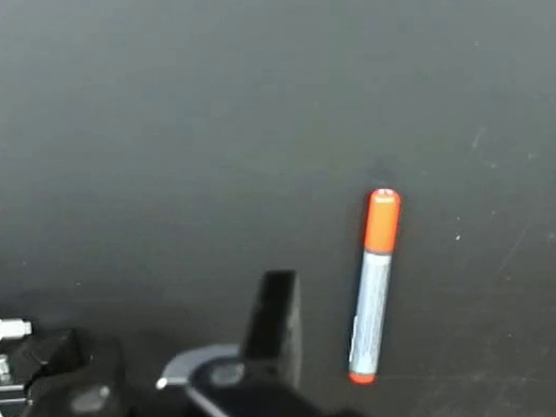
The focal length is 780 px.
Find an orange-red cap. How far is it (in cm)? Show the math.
Position in the image: (384, 202)
Edges: (378, 253), (386, 189)
Apparent size = sqrt((386 - 378)^2 + (253 - 189)^2) = 64 px
Actual size ≈ 4.1 cm
Distance = focal length * actual size / apparent size = 780 * 4.1 / 64 = 50.0 cm
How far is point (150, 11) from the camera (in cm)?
43.4
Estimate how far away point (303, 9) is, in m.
0.45
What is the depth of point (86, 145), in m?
0.45
